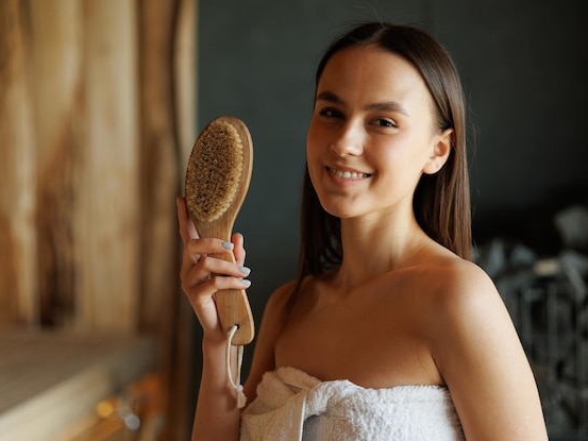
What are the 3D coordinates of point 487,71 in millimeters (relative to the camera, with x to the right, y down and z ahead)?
(580, -446, 2566)

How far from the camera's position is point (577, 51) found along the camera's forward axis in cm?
256

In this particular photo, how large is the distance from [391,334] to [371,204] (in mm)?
160

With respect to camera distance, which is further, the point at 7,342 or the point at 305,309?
the point at 7,342

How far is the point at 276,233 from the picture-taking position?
2666 mm

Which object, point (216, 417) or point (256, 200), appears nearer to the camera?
point (216, 417)

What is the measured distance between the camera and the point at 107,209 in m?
2.70

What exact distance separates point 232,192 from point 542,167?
1745 millimetres

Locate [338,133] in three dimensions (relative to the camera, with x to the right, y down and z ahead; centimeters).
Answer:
(5, -11, 105)

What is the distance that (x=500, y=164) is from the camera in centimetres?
259

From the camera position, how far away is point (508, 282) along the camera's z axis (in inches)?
86.1

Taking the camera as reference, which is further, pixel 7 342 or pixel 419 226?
pixel 7 342

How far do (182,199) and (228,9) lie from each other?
1661 millimetres

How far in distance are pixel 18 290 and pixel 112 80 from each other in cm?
74

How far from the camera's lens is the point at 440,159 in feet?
3.68

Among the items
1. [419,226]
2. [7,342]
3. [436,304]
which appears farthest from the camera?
[7,342]

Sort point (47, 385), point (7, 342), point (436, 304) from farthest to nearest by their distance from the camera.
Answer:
point (7, 342) > point (47, 385) > point (436, 304)

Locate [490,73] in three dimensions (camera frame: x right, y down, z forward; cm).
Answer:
(59, -44, 257)

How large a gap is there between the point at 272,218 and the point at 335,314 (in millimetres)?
1531

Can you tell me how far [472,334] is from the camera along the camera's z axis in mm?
947

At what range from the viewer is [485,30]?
8.39 feet

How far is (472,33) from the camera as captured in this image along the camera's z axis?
2554 millimetres

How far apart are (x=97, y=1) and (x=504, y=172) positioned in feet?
4.43
